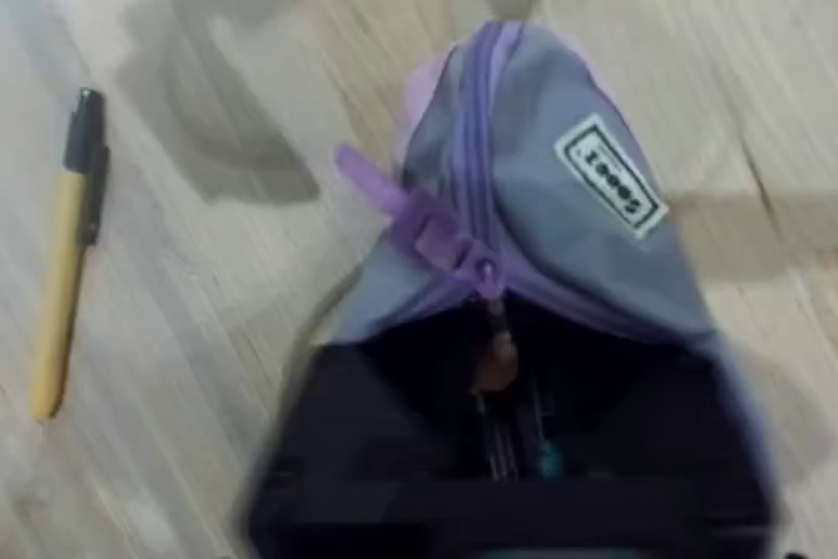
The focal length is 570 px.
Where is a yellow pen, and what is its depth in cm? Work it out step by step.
Position in the image: (87, 154)
Endpoints: (48, 418), (94, 92)
Apparent size = √((94 - 48)² + (418 - 92)²) = 329 px
Actual size ≈ 14.8 cm
Depth = focal length · actual size / apparent size = 570 · 14.8 / 329 = 25.6 cm
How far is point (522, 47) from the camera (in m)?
0.182
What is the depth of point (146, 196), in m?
0.245
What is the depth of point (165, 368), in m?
0.255
